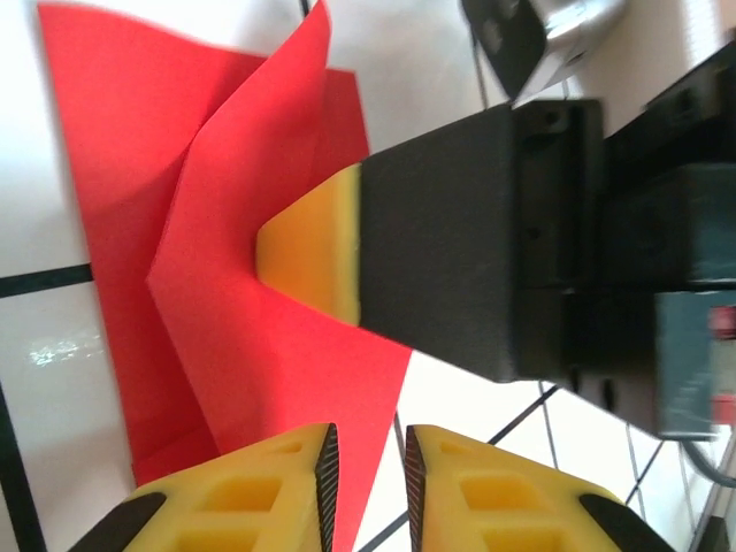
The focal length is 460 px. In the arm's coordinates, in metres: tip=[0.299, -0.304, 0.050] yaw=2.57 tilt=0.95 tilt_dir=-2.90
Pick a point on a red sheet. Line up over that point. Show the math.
Red sheet: at (225, 365)
Spot straight below the gripper: (267, 423)
Offset right in the picture ~ -0.013 m
Offset up in the picture ~ 0.015 m
Picture right, in the arm's axes = (cos(yaw), sin(yaw)) = (cos(2.57), sin(2.57)) = (-0.841, 0.541)
Picture up, in the arm's axes = (-sin(yaw), cos(yaw)) = (-0.541, -0.841)
Move = offset right * picture right + offset up * picture up = -0.013 * (-0.841, 0.541) + 0.015 * (-0.541, -0.841) = (0.003, -0.020) m
New position = tip + move = (0.299, -0.304) + (0.003, -0.020) = (0.302, -0.324) m
Distance to move = sqrt(0.003**2 + (-0.020)**2) = 0.02022 m
Lined up before the move (within 0.02 m)? 0.02022 >= 0.02, so no
